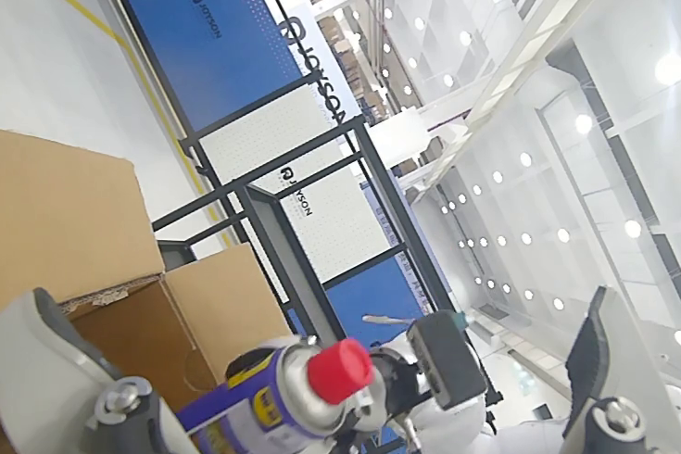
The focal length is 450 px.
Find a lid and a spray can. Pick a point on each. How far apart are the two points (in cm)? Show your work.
Lid: pixel (337, 372), depth ~ 24.4 cm
Spray can: pixel (283, 402), depth ~ 23.7 cm
Difference in the image plane ~ 3.2 cm
Depth difference = 24.4 - 23.7 = 0.7 cm
Distance = sqrt(difference in the image plane**2 + depth difference**2) = sqrt(3.2**2 + 0.7**2) = 3.3 cm
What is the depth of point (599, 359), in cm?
9.6
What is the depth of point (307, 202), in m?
3.28
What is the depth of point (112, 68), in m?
2.60
